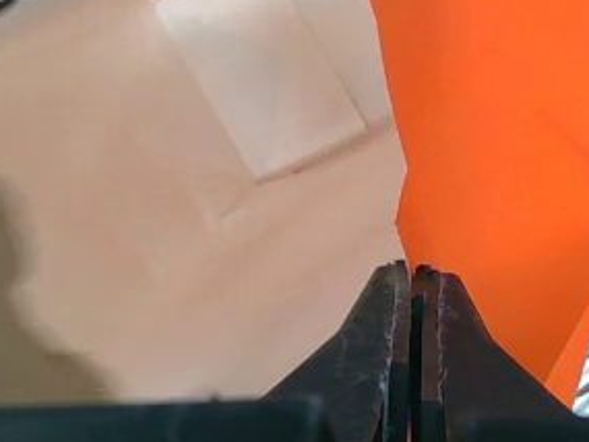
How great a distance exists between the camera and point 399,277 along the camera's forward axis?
13.5 centimetres

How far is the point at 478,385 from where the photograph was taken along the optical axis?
0.288 feet

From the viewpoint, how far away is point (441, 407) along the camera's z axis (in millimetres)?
81

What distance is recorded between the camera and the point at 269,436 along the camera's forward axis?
0.123ft

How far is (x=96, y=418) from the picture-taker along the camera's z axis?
37mm

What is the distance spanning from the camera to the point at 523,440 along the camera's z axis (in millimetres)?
33

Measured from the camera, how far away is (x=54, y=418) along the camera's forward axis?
3.7 cm
